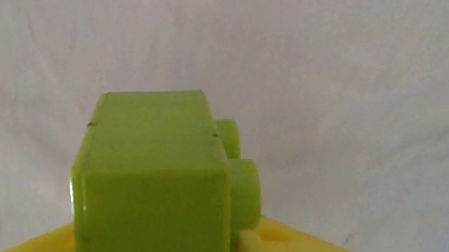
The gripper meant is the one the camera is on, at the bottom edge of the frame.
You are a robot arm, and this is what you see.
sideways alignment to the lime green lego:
Left by 3 mm
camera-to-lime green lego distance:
59 mm
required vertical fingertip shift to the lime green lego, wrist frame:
Up by 29 mm
